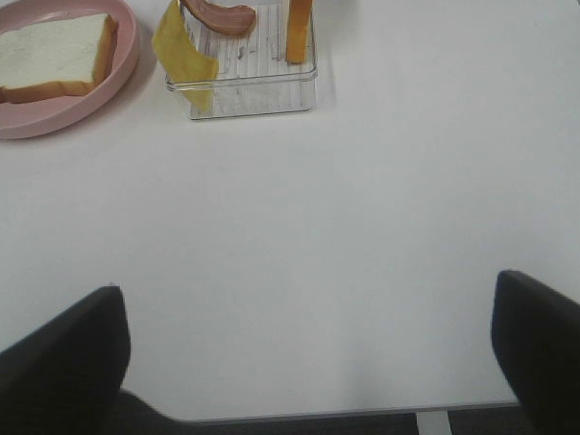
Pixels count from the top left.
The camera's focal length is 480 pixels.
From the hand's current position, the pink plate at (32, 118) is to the left.
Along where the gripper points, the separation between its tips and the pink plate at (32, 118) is 35.7 cm.
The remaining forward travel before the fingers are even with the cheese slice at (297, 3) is 36.0 cm.
